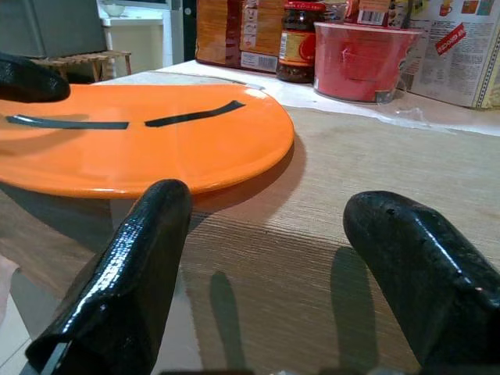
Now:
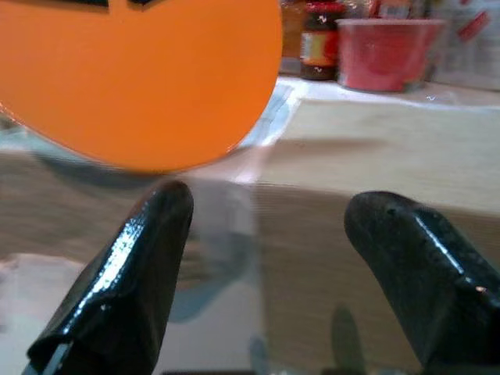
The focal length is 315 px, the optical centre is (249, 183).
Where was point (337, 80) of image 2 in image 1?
[313, 84]
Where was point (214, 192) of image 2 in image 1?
hidden
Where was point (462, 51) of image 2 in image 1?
[437, 64]
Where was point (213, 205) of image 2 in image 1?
hidden
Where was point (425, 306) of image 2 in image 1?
on the gripper
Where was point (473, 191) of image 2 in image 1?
hidden
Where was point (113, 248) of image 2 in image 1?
on the gripper
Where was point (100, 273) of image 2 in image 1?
on the gripper
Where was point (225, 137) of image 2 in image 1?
moved
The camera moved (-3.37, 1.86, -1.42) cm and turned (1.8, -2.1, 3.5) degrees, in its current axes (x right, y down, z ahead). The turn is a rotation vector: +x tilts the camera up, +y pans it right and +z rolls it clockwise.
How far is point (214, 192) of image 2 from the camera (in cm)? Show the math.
Match in image 1: hidden, so can't triangulate
Depth by eye ≈ 17.2 cm
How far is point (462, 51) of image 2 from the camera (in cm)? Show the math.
Match in image 1: (437, 64)
Lens distortion: small
Without the rotation = (437, 64) rotated by (-1.8, 2.1, -3.5) degrees = (443, 61)
Disparity in x = 443 − 462 = -19 px
Pixels from centre = 443 − 249 = 194 px
Depth = (focal length × move right − pixels from centre × move ahead) ÷ disparity = (315 × (-3.37) − 194 × (-1.42)) ÷ (-19) = (-1061.55 − (-275.48)) ÷ (-19) = -786.07 ÷ (-19) = 41.4 cm
